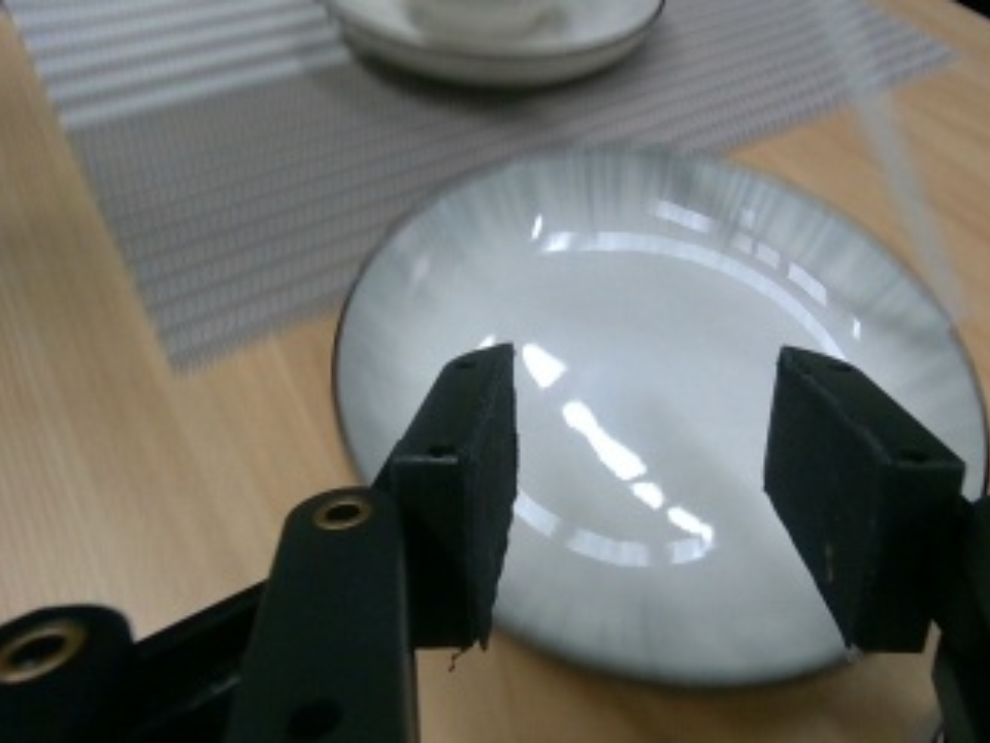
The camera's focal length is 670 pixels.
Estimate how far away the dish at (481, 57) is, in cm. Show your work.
Physical size ≈ 13.1 cm
Opposite edges: (354, 43), (638, 43)
Size in pixels = 638 − 354 = 284 px
Distance = focal length × physical size / size in pixels = 670 × 13.1 / 284 = 30.9 cm
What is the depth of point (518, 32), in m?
0.339
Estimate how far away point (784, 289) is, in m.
0.236
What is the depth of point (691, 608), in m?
0.169
